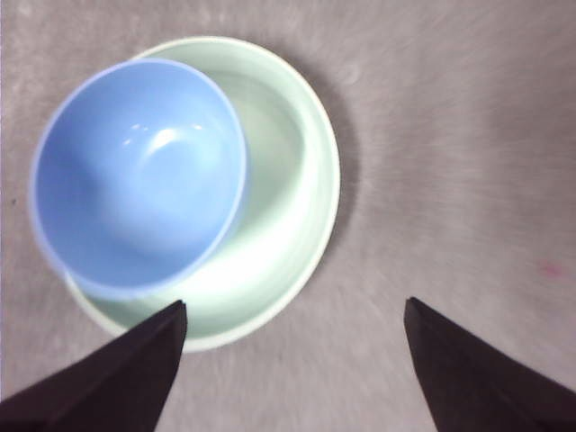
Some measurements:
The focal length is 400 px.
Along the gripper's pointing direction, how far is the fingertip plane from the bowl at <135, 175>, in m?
0.179
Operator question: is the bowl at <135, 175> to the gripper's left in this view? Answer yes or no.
Yes.
